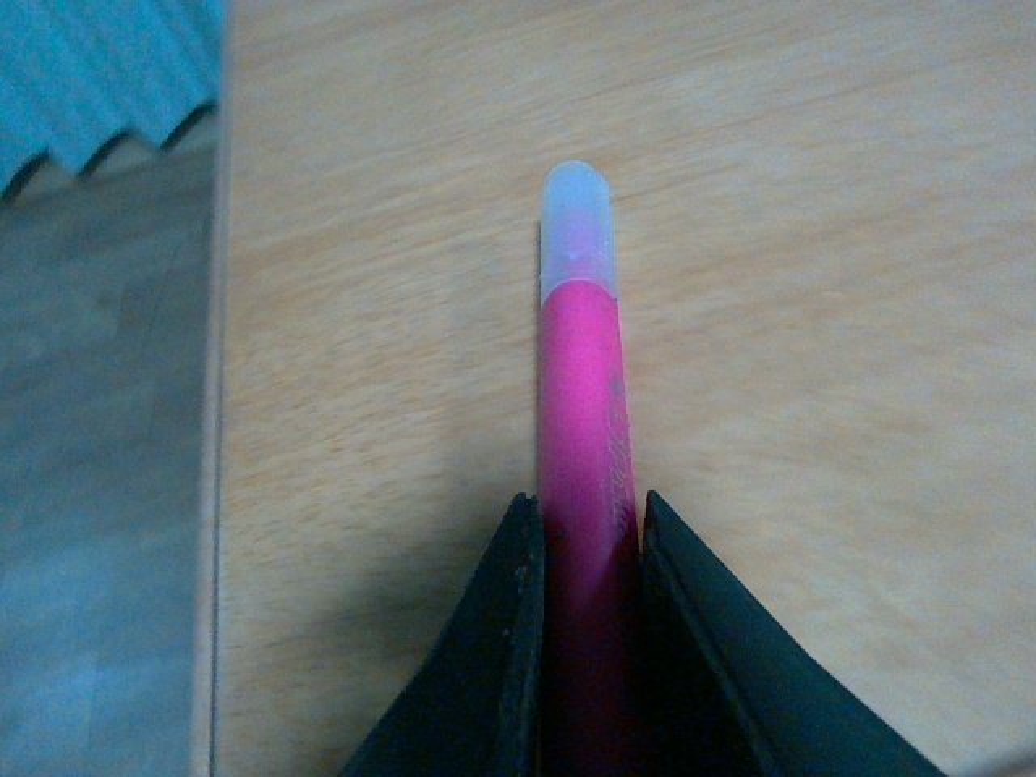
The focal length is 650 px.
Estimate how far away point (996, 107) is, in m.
0.167
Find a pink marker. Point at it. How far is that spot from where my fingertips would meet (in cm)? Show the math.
Where the fingertips would meet: at (573, 534), depth ≈ 10.2 cm
Pink marker: at (591, 737), depth ≈ 7.8 cm
Forward = object depth - fingertip depth = 7.8 - 10.2 = -2.4 cm
Right of the fingertips ≈ 0.0 cm
Down from the fingertips ≈ 2.0 cm
Straight-line distance = √(forward² + right² + down²) = √((-2.4)² + 0.0² + 2.0²) = 3.1 cm
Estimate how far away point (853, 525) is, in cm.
11.0
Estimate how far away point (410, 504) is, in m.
0.123
